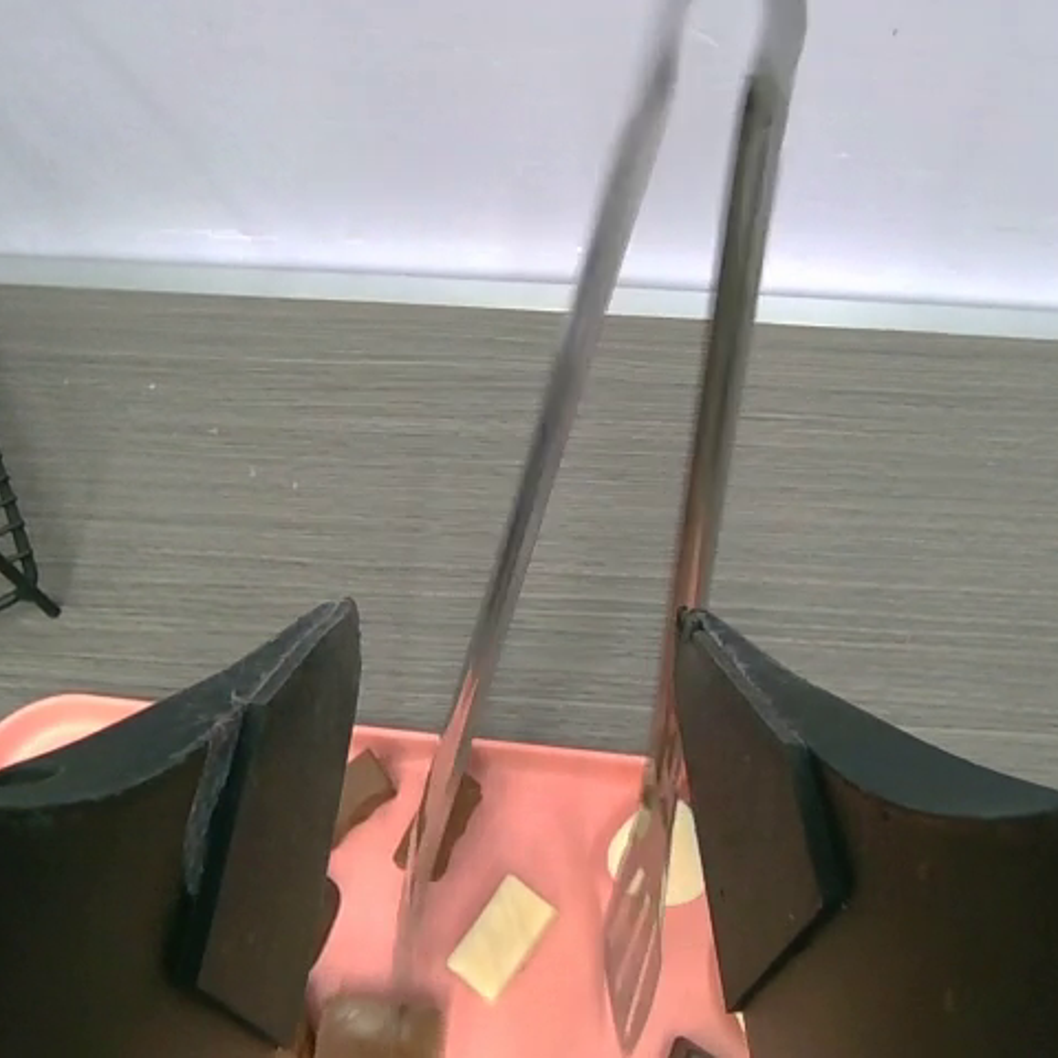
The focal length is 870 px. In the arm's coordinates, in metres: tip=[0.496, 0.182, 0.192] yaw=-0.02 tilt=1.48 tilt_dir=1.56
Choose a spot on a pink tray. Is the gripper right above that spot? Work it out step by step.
Pink tray: pixel (547, 821)
Spot straight below the gripper: (536, 865)
Gap right in the picture: about 0.004 m
Gap up in the picture: about 0.014 m
Picture right, in the arm's axes = (cos(yaw), sin(yaw)) = (cos(-0.02), sin(-0.02)) = (1.000, -0.020)
Picture up, in the arm's axes = (-sin(yaw), cos(yaw)) = (0.020, 1.000)
Move = gap right * picture right + gap up * picture up = 0.004 * (1.000, -0.020) + 0.014 * (0.020, 1.000) = (0.004, 0.014) m
New position = tip + move = (0.496, 0.182) + (0.004, 0.014) = (0.500, 0.196) m
Length of the move = sqrt(0.004^2 + 0.014^2) = 0.015 m
Lined up (within 0.02 m)? 0.015 < 0.02, so yes
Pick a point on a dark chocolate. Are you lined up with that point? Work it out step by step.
Dark chocolate: pixel (468, 794)
Spot straight below the gripper: (536, 865)
Gap right in the picture: about -0.022 m
Gap up in the picture: about 0.020 m
Picture right, in the arm's axes = (cos(yaw), sin(yaw)) = (cos(-0.02), sin(-0.02)) = (1.000, -0.020)
Picture up, in the arm's axes = (-sin(yaw), cos(yaw)) = (0.020, 1.000)
Move = gap right * picture right + gap up * picture up = -0.022 * (1.000, -0.020) + 0.020 * (0.020, 1.000) = (-0.022, 0.020) m
New position = tip + move = (0.496, 0.182) + (-0.022, 0.020) = (0.474, 0.202) m
Length of the move = sqrt((-0.022)^2 + 0.020^2) = 0.030 m
Lined up (within 0.02 m)? 0.030 >= 0.02, so no
